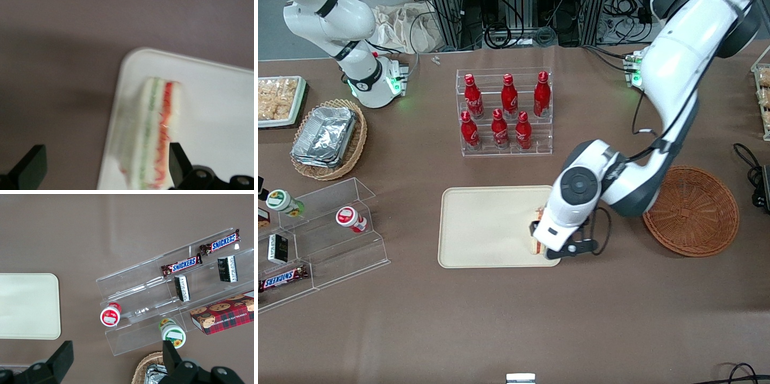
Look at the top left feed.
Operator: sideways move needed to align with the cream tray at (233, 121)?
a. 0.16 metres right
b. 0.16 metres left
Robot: a
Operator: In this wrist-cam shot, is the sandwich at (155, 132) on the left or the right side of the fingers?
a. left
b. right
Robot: b
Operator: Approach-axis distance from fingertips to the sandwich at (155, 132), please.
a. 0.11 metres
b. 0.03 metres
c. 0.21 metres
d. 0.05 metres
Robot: a
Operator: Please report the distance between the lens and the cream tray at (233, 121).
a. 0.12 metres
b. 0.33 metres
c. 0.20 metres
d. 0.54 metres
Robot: b
